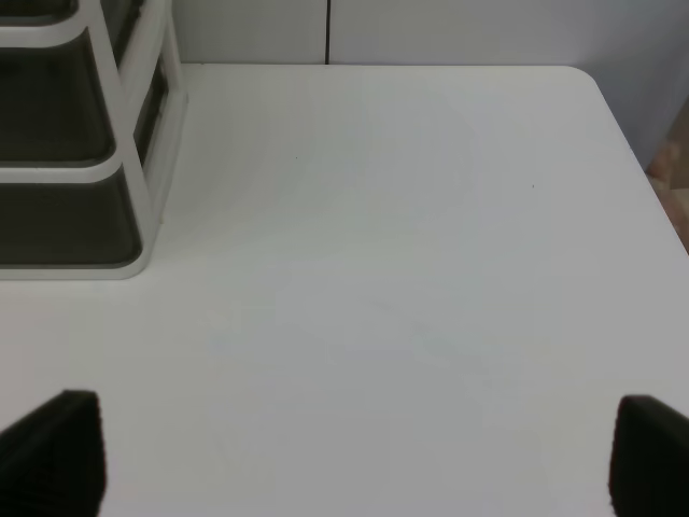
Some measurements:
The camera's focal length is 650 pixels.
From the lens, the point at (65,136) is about 308 millimeters away.
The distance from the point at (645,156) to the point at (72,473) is 655 millimeters.
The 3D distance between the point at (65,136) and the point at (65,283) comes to 102 millimeters.
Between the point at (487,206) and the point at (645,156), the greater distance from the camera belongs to the point at (645,156).
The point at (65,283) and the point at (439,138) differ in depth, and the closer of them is the point at (65,283).
